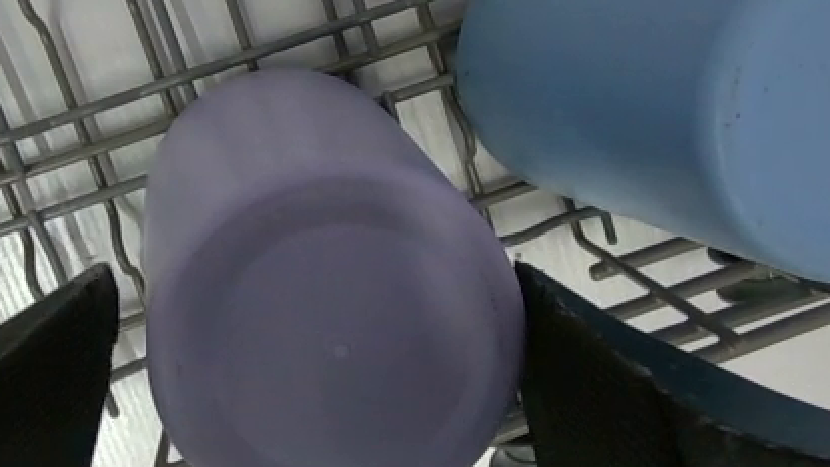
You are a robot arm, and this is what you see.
If the photo were mistakenly rotated 180 degrees and then flipped top-to-bottom, which side of centre would the rack near (57, 173) be on, right or left? Right.
Suppose two grippers wait at opposite side edges of the image. Which one, right or left, has the longer reach to the rack near (57, 173)? Right.
To get the blue cup near (738, 81) out of the picture by the shortest sideways route, do I slide it right or left? Right.
